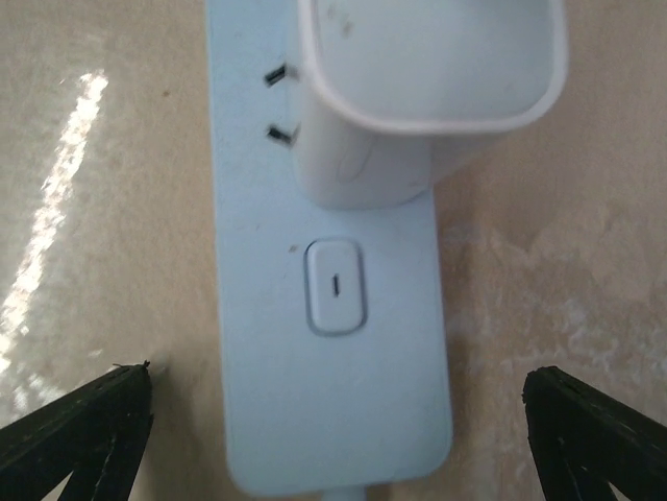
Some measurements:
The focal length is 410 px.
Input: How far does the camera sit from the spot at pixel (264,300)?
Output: 7.7 cm
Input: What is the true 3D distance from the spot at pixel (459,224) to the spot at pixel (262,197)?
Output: 5.8 cm
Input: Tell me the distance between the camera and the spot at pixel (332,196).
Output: 7.1 cm
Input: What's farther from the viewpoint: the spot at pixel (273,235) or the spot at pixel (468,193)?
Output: the spot at pixel (468,193)
